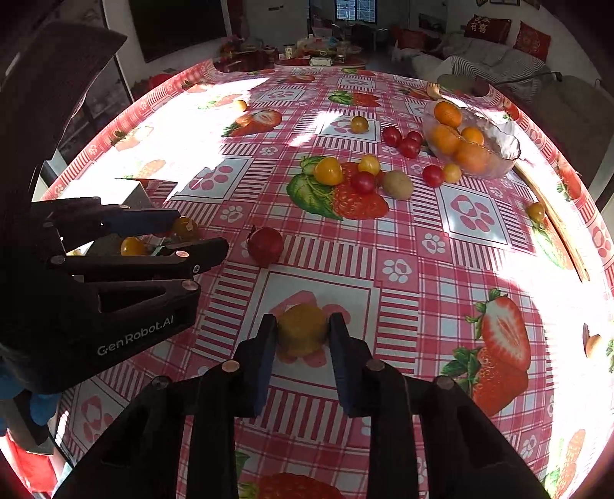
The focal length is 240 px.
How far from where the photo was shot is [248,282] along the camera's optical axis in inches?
5.79

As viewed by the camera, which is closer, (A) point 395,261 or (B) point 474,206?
(A) point 395,261

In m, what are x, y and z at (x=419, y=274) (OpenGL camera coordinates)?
(0.078, -0.008, -0.141)

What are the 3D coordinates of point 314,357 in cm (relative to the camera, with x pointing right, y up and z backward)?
(0.8, -5.1, -12.0)

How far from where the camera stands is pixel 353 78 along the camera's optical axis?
39.5 cm

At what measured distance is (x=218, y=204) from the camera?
0.189 m

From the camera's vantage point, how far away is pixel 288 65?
1.298 metres

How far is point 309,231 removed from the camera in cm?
16.5

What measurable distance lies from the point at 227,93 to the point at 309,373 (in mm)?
515

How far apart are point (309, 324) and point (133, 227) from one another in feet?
0.423

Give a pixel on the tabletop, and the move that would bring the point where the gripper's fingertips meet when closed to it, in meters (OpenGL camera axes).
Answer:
(453, 276), offset (0.103, 0.027, -0.008)

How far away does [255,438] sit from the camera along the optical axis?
9.6cm

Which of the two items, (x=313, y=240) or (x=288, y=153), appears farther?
(x=288, y=153)

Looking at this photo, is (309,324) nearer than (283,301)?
Yes

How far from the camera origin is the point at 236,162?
222mm

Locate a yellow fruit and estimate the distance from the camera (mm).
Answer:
[303,333], 110 mm

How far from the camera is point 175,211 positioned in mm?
158

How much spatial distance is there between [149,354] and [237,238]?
0.341 ft

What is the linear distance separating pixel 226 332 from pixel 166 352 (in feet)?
0.144
